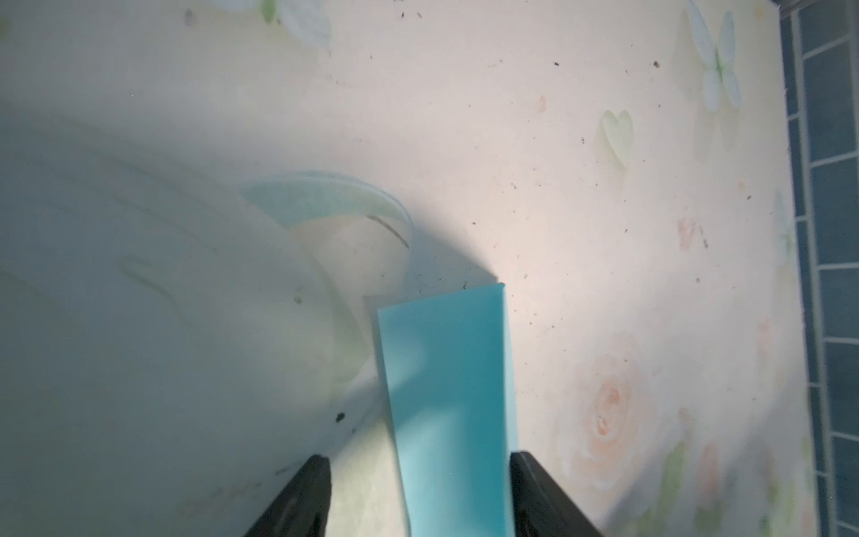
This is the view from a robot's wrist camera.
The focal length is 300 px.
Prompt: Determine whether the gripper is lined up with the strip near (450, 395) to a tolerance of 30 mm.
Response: Yes.

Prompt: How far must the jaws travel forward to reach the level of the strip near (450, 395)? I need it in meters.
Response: 0.030

